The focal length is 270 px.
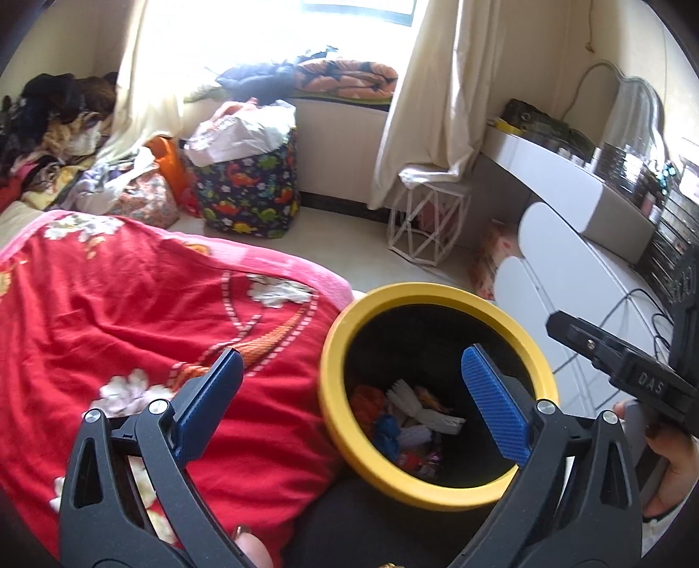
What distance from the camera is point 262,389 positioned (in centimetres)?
21.0

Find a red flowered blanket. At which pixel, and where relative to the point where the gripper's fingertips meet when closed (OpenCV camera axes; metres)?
[131,306], offset (-0.255, -0.002, 0.108)

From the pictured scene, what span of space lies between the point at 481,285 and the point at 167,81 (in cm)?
204.1

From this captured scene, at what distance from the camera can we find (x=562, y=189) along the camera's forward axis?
505 millimetres

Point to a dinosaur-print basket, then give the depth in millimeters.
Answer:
(248, 192), 1054 millimeters

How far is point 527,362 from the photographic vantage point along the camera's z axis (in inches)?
10.68

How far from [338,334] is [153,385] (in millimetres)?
189

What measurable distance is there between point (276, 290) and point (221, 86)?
1.545m

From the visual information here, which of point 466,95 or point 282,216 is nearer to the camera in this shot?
point 466,95

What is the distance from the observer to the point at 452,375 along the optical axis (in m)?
0.376

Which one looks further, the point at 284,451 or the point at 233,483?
the point at 284,451

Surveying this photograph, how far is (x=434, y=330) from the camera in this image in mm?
355

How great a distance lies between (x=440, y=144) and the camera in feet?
3.557

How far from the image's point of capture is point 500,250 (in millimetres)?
1001

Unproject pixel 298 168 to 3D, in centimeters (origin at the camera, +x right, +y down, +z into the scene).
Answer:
(-28.3, -61.2, 140.4)

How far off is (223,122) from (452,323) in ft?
3.603

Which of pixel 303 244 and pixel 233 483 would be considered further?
pixel 303 244

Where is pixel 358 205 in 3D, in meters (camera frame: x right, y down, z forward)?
(0.053, -0.420, 1.511)

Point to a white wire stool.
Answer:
(423, 227)

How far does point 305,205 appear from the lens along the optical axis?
153.5 cm

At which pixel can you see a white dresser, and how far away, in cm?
[568, 271], 46.6 cm
